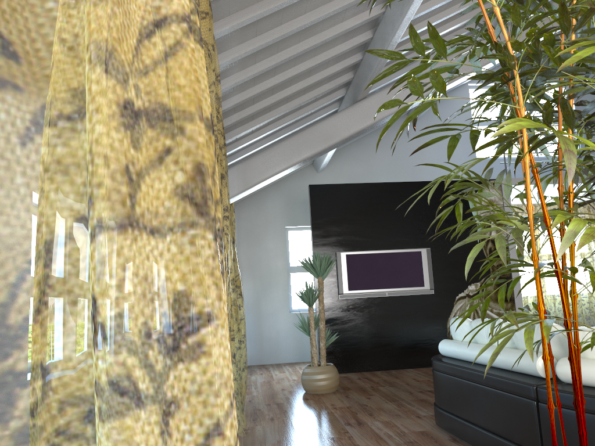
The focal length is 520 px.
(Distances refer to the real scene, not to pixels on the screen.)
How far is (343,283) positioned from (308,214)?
2.15 meters

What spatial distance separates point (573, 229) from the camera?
3.99 ft

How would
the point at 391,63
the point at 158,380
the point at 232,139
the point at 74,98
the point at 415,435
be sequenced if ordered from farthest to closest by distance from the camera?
1. the point at 74,98
2. the point at 158,380
3. the point at 391,63
4. the point at 232,139
5. the point at 415,435

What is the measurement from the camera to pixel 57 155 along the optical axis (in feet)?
40.1

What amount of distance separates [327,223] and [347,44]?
298cm

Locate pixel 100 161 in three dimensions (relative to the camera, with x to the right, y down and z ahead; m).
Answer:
(-4.38, -1.37, 11.48)

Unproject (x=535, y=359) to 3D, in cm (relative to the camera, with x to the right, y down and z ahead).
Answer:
(124, 71, 269)

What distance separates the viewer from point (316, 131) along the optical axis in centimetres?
571

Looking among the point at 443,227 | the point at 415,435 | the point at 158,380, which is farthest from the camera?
the point at 158,380

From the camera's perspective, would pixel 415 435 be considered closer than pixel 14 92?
Yes

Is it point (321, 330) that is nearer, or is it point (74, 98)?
point (321, 330)

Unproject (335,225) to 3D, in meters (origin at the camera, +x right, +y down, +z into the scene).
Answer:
(0.53, 0.04, 7.20)

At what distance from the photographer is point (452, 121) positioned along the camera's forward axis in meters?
9.45

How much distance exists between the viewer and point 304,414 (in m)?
4.53

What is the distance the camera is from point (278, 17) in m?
3.62

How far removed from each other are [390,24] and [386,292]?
12.5 ft

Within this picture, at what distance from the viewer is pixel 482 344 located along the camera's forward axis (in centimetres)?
333

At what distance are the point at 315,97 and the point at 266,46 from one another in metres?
1.85

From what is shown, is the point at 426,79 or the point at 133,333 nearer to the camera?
the point at 426,79

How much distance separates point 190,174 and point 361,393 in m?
8.80

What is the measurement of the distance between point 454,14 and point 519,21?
447 centimetres

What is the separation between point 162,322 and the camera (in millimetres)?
11875

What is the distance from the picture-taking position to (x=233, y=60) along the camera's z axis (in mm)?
3733
